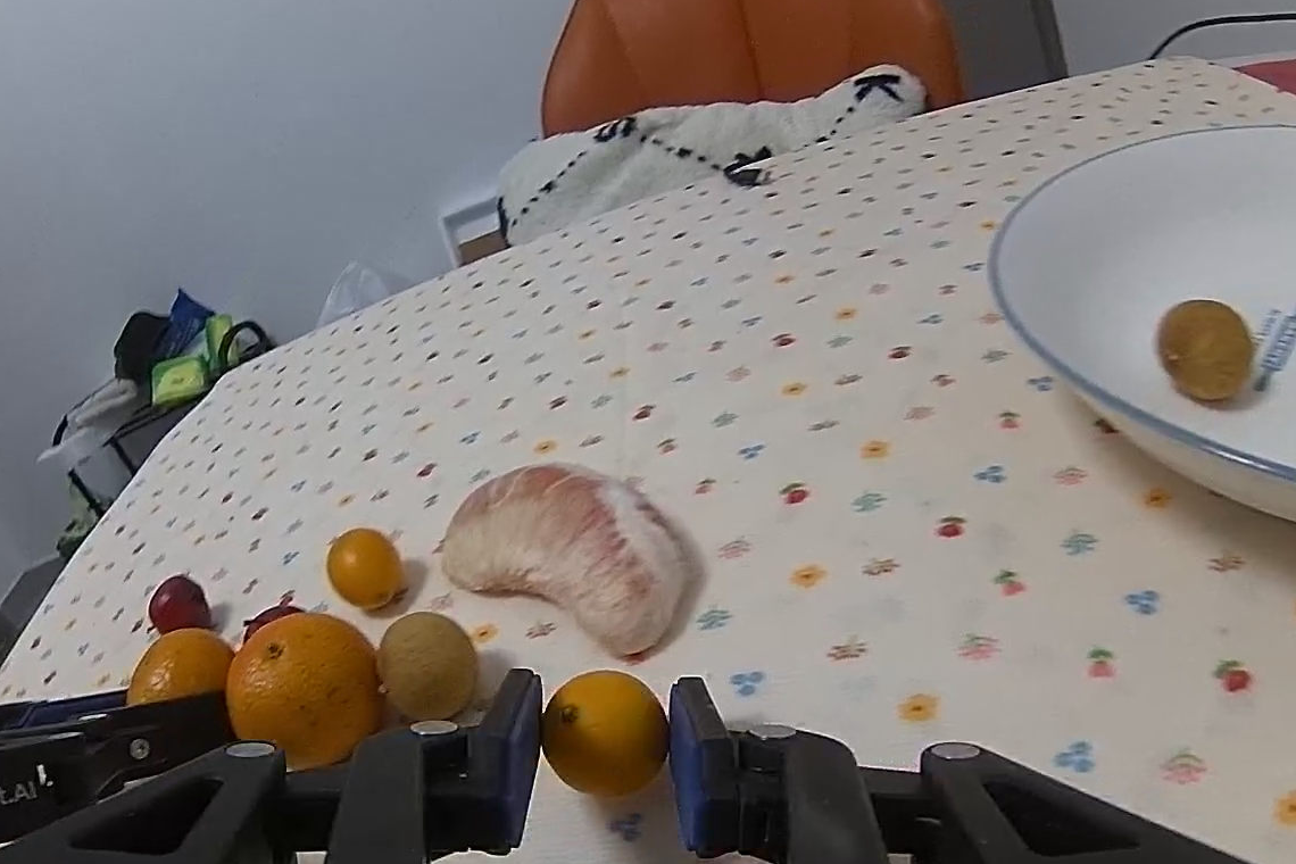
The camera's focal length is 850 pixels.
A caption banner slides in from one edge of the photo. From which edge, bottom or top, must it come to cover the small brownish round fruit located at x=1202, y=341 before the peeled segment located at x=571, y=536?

top

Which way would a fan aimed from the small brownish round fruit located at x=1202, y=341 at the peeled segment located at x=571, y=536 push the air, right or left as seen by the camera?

left

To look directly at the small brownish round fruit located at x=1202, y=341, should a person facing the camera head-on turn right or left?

left

